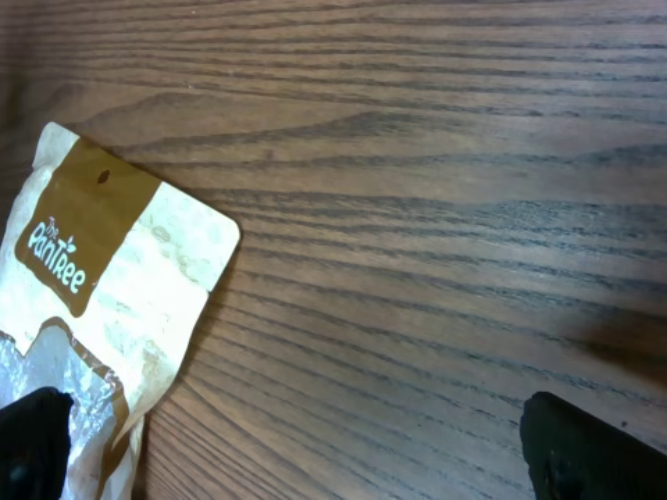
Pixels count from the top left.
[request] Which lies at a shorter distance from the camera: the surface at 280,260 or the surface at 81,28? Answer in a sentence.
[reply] Out of the surface at 280,260 and the surface at 81,28, closest to the camera is the surface at 280,260.
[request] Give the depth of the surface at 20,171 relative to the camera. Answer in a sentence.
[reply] Judging by eye, the surface at 20,171 is 26.2 cm from the camera.
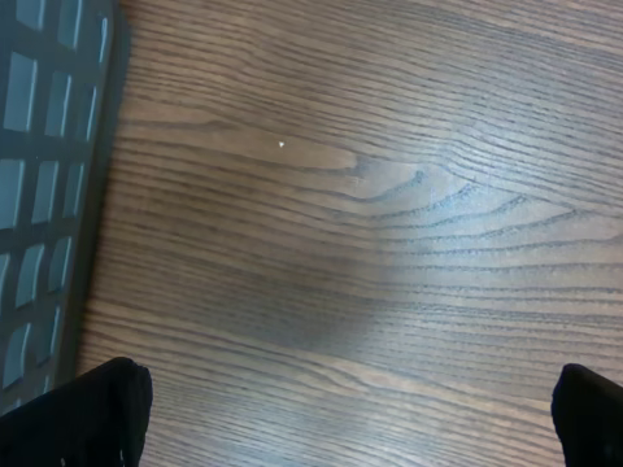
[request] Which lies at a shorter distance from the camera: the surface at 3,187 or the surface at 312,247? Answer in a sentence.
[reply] Out of the surface at 3,187 and the surface at 312,247, closest to the camera is the surface at 3,187.
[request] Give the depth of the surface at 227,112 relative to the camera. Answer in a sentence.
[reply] Judging by eye, the surface at 227,112 is 24.9 cm from the camera.
